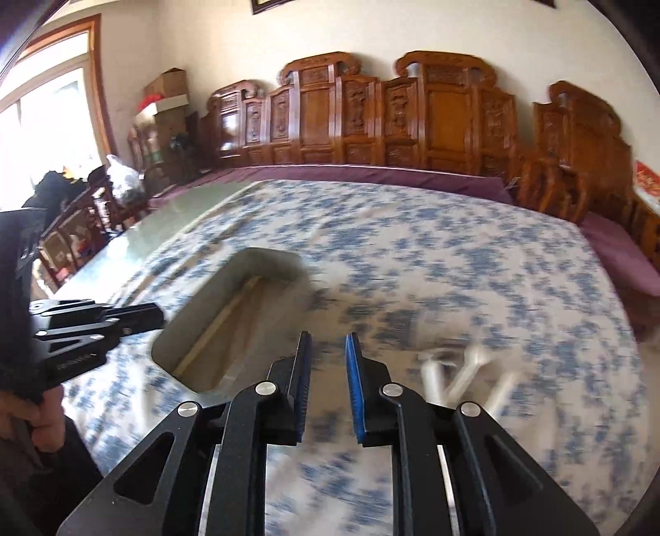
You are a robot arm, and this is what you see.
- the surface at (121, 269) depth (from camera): 47.9 cm
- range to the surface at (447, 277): 33.6 cm
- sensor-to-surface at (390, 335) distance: 27.4 cm
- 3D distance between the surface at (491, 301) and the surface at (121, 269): 76.4 cm
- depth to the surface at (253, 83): 126.1 cm
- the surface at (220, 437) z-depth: 6.2 cm
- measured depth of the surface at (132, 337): 30.3 cm
